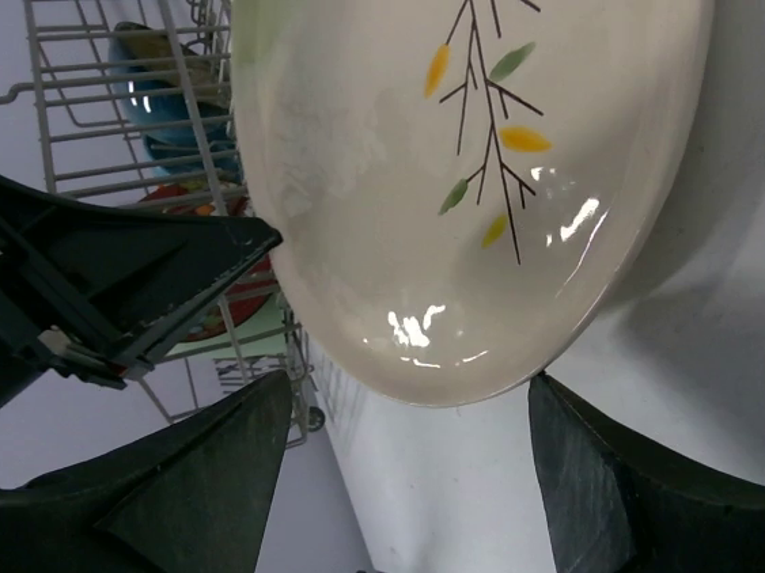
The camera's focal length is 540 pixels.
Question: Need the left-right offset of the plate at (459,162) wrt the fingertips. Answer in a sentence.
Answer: The TCP must translate sideways to align with the plate at (459,162), by 0.016 meters right.

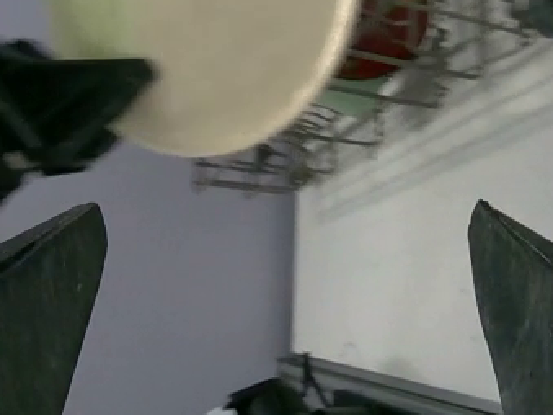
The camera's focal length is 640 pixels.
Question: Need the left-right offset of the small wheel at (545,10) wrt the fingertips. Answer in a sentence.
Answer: The TCP must translate sideways to align with the small wheel at (545,10), by 0.168 meters right.

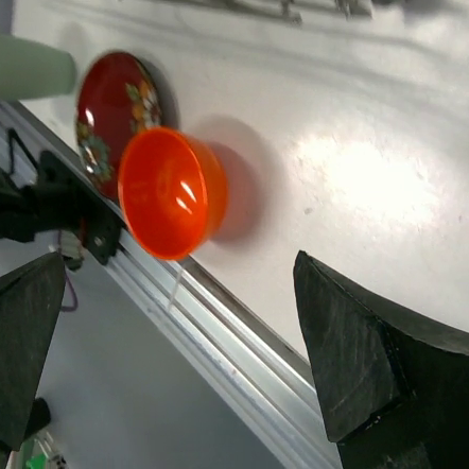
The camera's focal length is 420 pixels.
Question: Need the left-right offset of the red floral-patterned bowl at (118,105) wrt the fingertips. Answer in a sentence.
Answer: The TCP must translate sideways to align with the red floral-patterned bowl, by 0.077 meters left.

